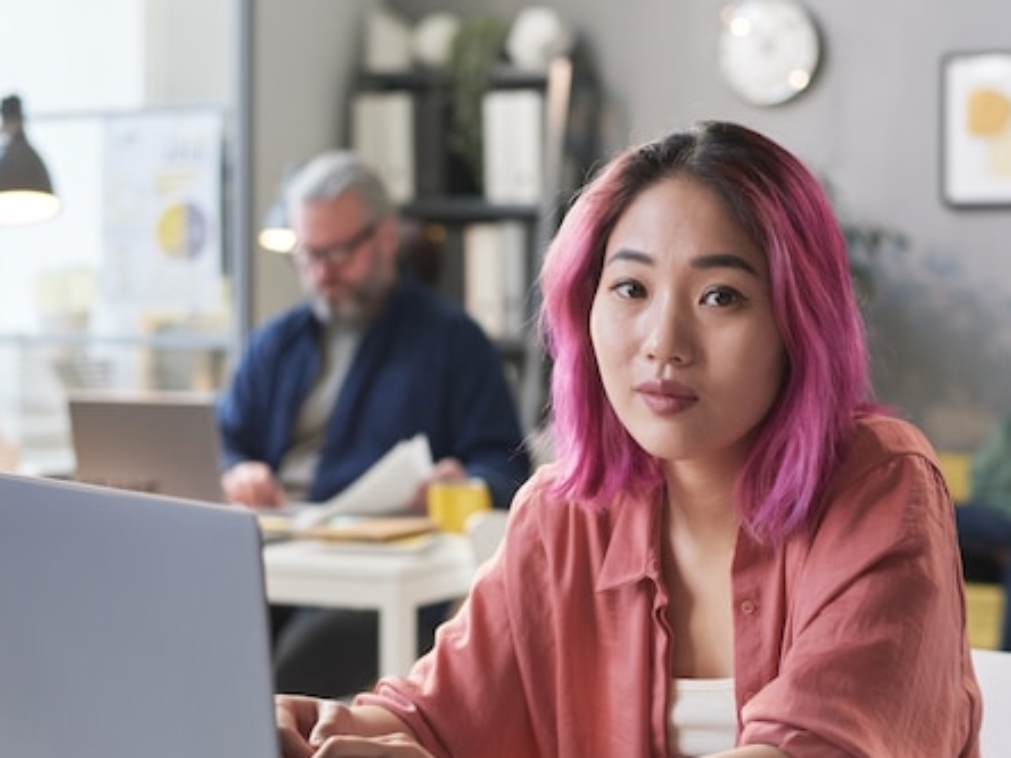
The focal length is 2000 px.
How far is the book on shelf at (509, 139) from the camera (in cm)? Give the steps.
Endpoints: (512, 90), (512, 203)
Real size ≈ 33.4 cm
Size in the image = 203 − 90 = 113 px
Distance from the camera = focal length × real size ÷ size in the image = 2000 × 33.4 ÷ 113 = 591.2 cm
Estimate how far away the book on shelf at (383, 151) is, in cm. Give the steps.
Endpoints: (397, 90), (397, 203)
Real size ≈ 34.1 cm
Size in the image = 203 − 90 = 113 px
Distance from the camera = focal length × real size ÷ size in the image = 2000 × 34.1 ÷ 113 = 603.5 cm
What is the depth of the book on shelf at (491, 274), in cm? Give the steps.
Endpoints: (497, 223), (497, 341)
Real size ≈ 34.9 cm
Size in the image = 341 − 223 = 118 px
Distance from the camera = focal length × real size ÷ size in the image = 2000 × 34.9 ÷ 118 = 591.5 cm
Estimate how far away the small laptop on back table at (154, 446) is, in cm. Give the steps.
Endpoints: (72, 446), (219, 446)
Real size ≈ 22.6 cm
Size in the image = 219 − 72 = 147 px
Distance from the camera = focal length × real size ÷ size in the image = 2000 × 22.6 ÷ 147 = 307.5 cm
